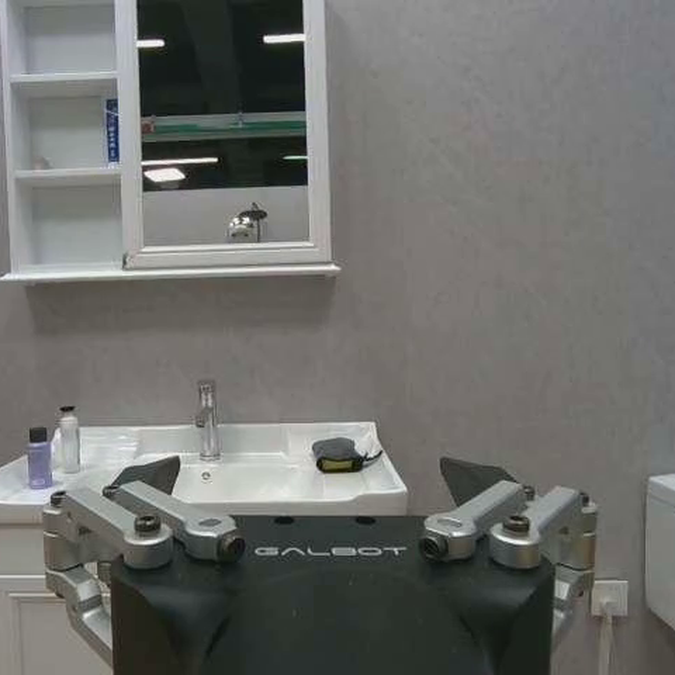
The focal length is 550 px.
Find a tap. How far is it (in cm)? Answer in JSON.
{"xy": [204, 421], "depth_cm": 123.9}
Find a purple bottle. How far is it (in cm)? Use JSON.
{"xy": [40, 449], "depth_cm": 110.6}
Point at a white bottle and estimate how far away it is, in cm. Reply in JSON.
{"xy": [71, 436], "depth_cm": 122.0}
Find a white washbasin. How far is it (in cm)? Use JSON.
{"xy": [265, 474], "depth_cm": 127.1}
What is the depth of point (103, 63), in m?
1.33
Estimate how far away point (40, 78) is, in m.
1.27
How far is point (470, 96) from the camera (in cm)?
133.7
